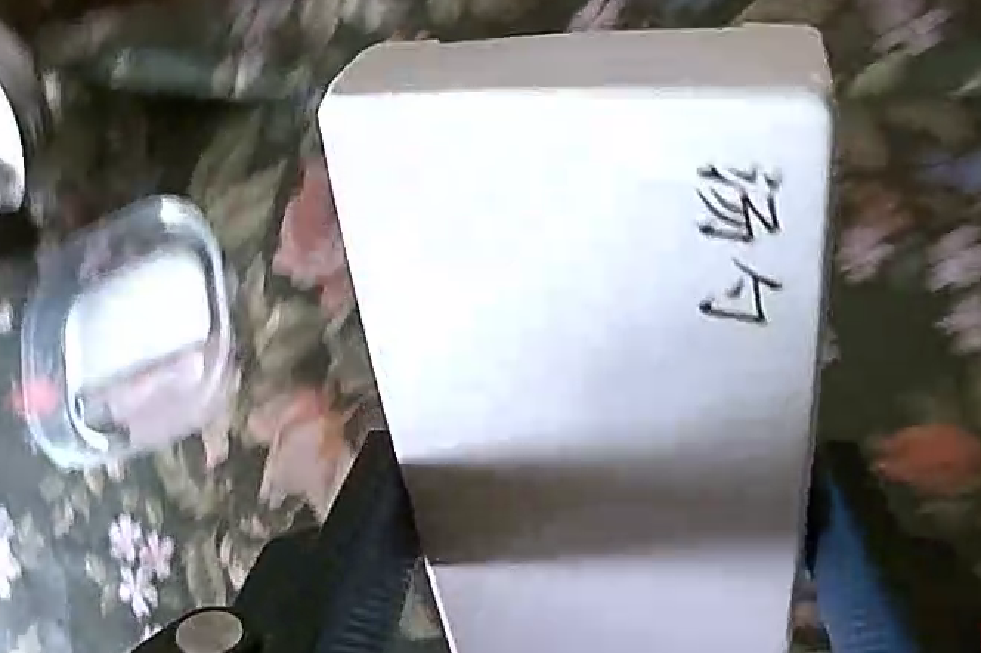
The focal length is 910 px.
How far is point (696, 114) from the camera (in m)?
0.082
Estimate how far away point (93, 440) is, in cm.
23.6
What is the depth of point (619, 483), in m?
0.103
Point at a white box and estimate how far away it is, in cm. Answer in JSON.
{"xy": [600, 383], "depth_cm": 9.7}
